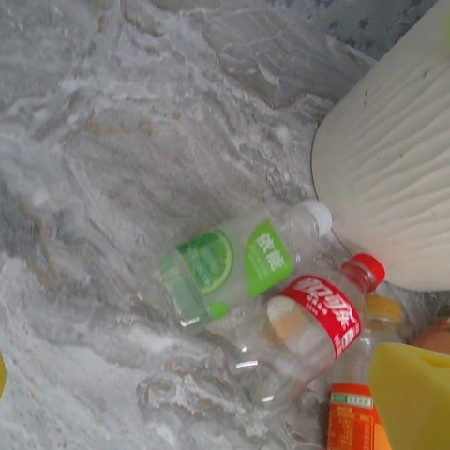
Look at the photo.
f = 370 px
Is the x-value of the green-label bottle at (237, 267) larger than that of the red-label bottle at (317, 314) in the image?

no

In standard image coordinates, is the x value of the red-label bottle at (317, 314) less than half the image width?

no

